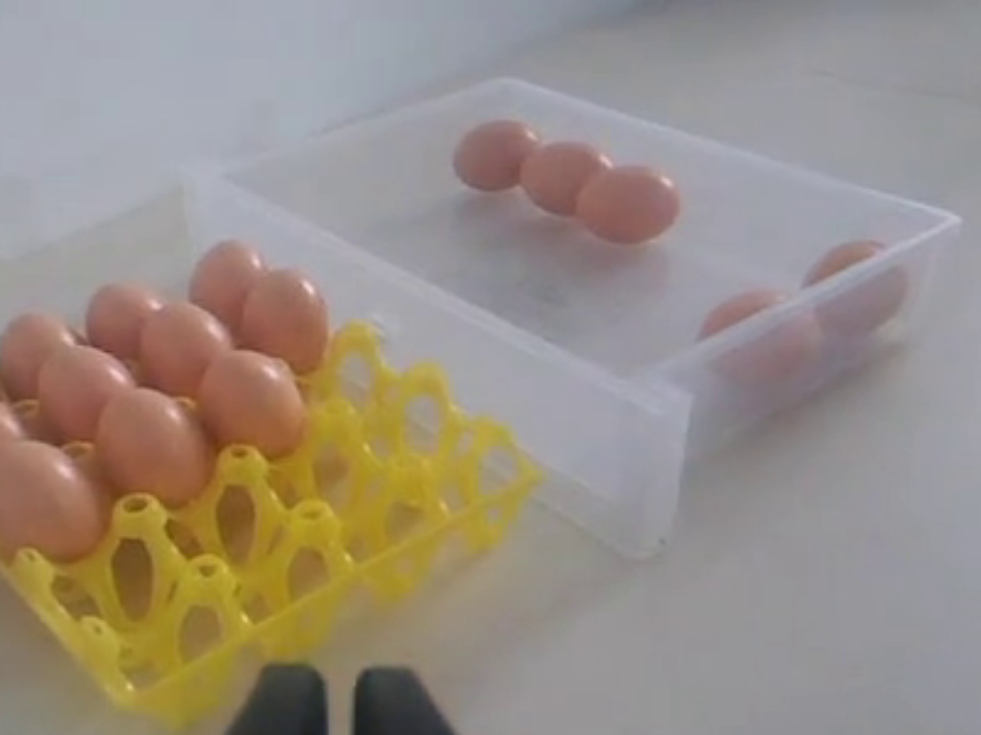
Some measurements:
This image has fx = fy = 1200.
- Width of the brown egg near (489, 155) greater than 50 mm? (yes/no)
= No.
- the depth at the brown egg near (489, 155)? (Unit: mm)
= 650
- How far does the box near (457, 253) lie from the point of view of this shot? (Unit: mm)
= 606
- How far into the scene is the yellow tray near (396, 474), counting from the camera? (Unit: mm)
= 396
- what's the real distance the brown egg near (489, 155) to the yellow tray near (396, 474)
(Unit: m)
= 0.313
